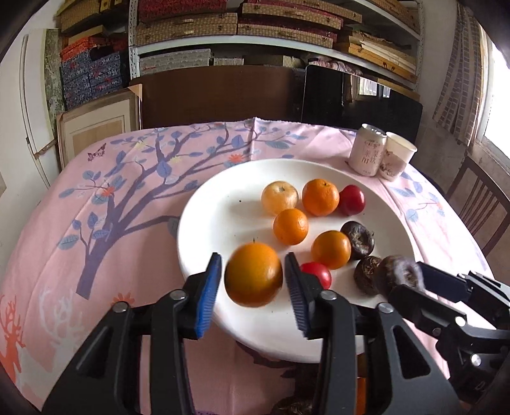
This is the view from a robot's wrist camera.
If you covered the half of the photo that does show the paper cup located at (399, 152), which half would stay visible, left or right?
Left.
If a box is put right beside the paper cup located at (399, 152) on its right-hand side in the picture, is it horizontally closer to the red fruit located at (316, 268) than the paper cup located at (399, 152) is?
No.
